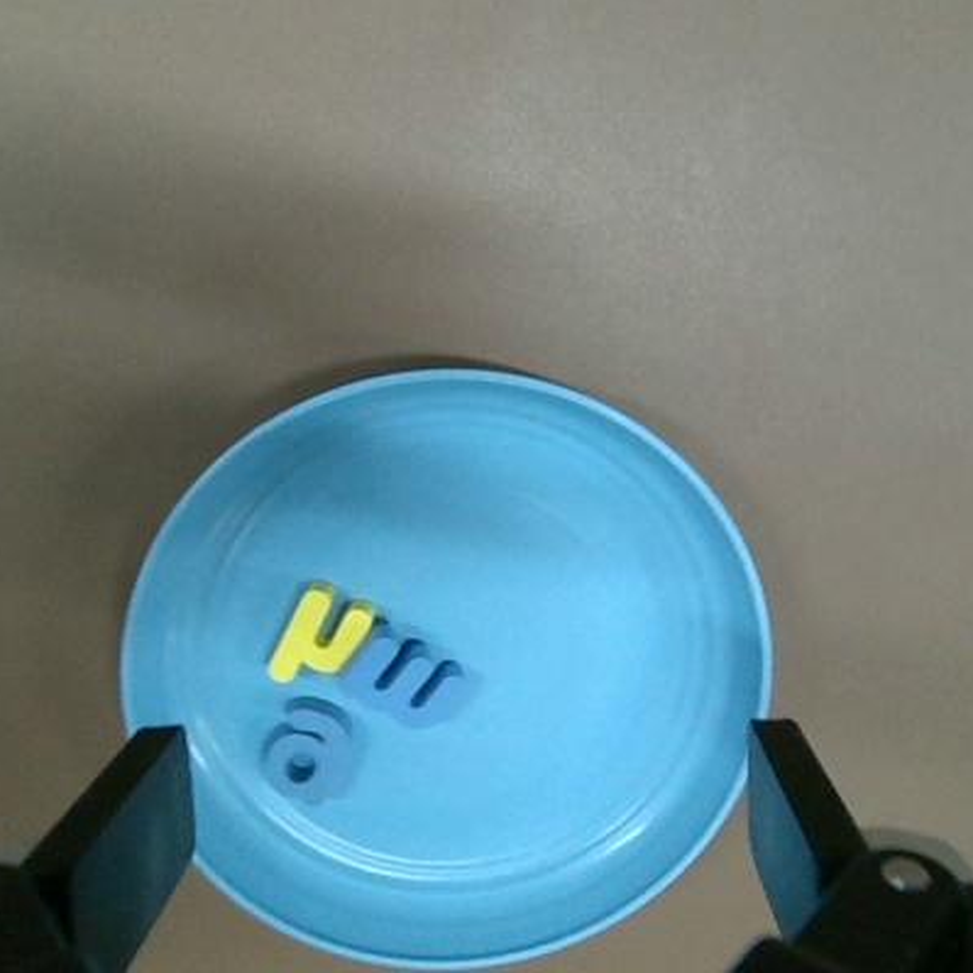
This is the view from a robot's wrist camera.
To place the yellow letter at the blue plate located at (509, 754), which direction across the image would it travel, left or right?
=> right
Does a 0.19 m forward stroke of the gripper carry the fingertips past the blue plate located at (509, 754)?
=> yes
